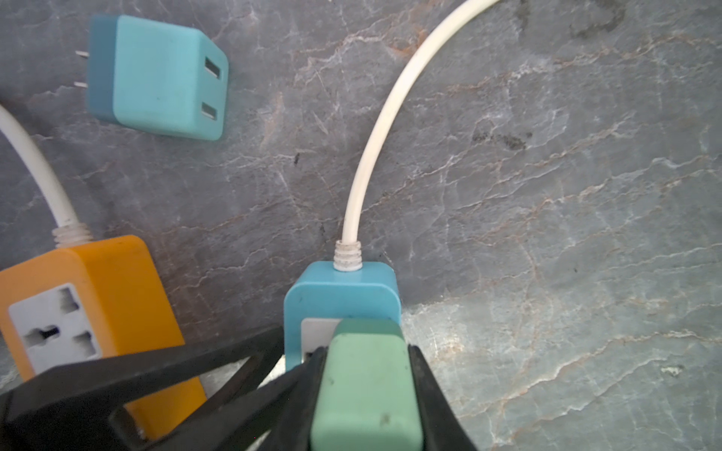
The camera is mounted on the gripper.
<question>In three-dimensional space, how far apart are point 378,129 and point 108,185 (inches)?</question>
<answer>6</answer>
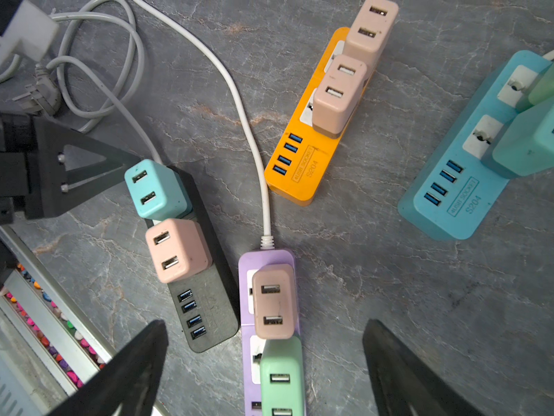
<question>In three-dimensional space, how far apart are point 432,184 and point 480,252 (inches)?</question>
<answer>3</answer>
